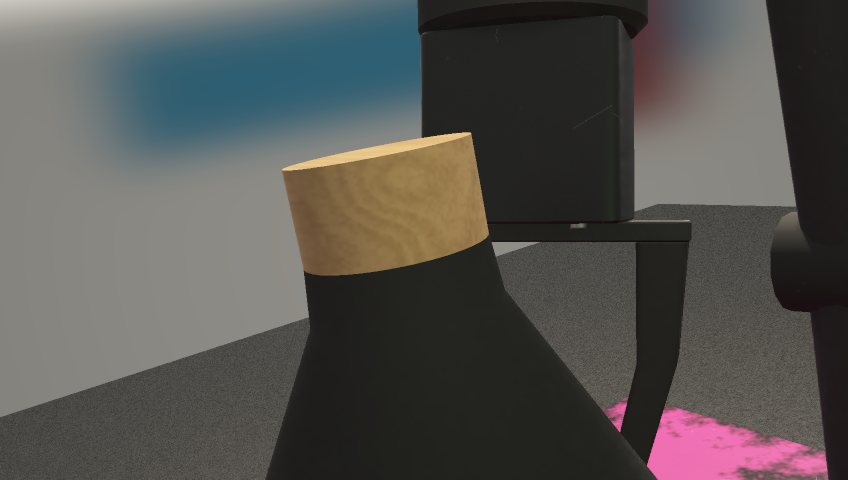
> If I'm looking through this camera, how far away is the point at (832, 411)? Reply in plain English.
The point at (832, 411) sits 44.8 cm from the camera.
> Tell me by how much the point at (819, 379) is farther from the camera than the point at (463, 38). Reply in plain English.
The point at (819, 379) is more remote from the camera than the point at (463, 38) by 21.9 cm.
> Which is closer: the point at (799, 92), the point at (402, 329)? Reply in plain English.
Between the point at (402, 329) and the point at (799, 92), the nearer to the camera turns out to be the point at (402, 329).
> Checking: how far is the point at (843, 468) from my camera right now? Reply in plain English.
Looking through the camera, the point at (843, 468) is about 45.1 cm away.
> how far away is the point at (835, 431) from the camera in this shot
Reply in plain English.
The distance from the camera to the point at (835, 431) is 44.9 cm.
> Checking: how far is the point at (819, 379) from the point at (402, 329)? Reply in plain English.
The vector from the point at (819, 379) to the point at (402, 329) has a length of 41.1 cm.
